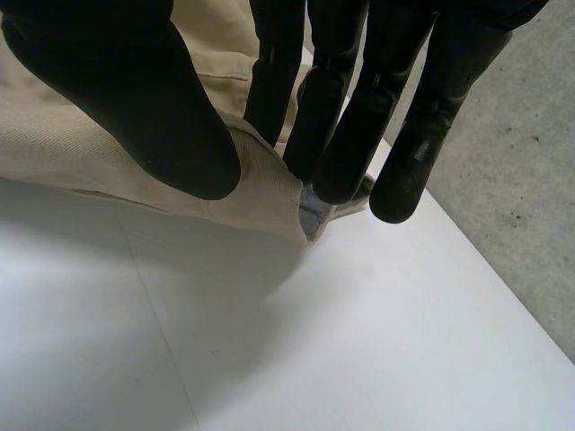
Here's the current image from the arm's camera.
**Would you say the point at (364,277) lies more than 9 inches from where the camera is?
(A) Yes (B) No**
(A)

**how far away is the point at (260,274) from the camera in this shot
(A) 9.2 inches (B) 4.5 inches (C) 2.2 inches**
(A)

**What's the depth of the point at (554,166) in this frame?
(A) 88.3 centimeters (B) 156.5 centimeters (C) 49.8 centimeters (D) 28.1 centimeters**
(C)

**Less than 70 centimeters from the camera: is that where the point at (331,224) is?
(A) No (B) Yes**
(B)

